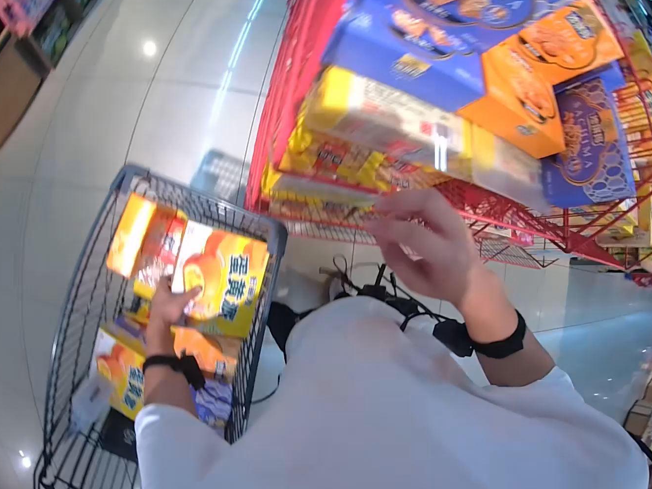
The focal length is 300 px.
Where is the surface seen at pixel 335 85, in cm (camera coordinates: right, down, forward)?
(0.9, -19.5, 33.4)

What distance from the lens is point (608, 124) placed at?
1.031 ft

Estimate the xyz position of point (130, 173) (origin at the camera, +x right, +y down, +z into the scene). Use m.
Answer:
(-0.400, -0.143, 0.507)

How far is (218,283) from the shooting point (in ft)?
2.110

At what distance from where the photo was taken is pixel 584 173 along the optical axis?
0.369m

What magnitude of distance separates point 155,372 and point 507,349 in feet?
1.711

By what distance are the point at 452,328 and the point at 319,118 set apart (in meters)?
0.317

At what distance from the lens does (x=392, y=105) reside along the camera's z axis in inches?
14.06

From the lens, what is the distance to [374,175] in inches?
35.64

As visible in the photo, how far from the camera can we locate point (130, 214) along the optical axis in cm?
57.8

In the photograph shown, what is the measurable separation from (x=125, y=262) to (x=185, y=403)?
1.236ft

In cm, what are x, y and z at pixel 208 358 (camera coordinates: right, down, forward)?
(-32.7, 31.1, 74.1)

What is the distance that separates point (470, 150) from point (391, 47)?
203mm

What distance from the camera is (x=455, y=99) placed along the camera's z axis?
0.349 meters

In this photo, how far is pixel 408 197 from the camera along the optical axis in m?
0.247

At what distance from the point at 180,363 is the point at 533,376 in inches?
22.43

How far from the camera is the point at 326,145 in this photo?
0.748 m
